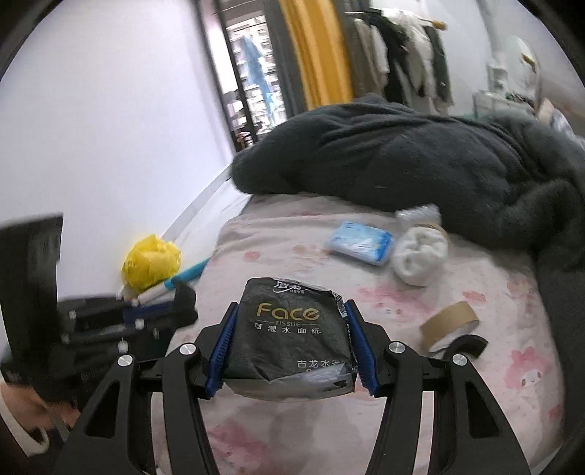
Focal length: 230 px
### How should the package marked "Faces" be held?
Grip it gently by its sides so the soft packaging doesn't get crushed or torn.

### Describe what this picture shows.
A gripper holds up a dark package in front of a bed with a pink floral sheet, a bunched dark grey comforter and a few small items, with clothes hanging in the background.

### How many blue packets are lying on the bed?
One

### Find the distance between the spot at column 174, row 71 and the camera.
1.20 meters

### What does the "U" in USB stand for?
Universal

